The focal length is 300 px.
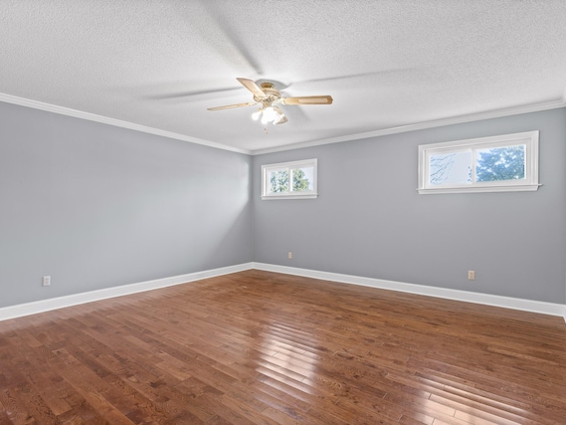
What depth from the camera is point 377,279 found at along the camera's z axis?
4909 millimetres

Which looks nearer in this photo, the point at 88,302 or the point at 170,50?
the point at 170,50

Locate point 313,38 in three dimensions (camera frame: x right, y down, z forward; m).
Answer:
(0.23, -1.29, 2.25)

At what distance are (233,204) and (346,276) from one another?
2614 millimetres

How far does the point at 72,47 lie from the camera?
2348 millimetres

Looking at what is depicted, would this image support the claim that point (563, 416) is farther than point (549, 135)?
No

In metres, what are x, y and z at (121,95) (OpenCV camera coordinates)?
(-1.81, -1.32, 3.36)

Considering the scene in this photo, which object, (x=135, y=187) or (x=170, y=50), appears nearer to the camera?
(x=170, y=50)

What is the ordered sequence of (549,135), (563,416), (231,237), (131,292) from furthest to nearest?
(231,237), (131,292), (549,135), (563,416)

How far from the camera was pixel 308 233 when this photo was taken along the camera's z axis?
225 inches

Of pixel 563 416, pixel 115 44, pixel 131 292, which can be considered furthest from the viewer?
pixel 131 292

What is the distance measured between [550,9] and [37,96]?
4.68 m

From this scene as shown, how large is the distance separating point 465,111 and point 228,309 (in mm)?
3914

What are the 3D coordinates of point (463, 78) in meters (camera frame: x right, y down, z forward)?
(1.72, -1.29, 2.96)

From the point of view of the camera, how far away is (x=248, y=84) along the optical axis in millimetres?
2516

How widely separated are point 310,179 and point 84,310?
408 centimetres

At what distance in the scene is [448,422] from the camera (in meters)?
1.72

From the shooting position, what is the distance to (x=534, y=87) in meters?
3.18

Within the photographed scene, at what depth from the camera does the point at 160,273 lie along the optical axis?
486cm

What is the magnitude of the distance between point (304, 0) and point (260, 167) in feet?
15.3

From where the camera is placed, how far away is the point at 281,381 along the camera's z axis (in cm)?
212

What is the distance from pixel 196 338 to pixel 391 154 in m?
3.81

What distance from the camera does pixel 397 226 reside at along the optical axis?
474cm
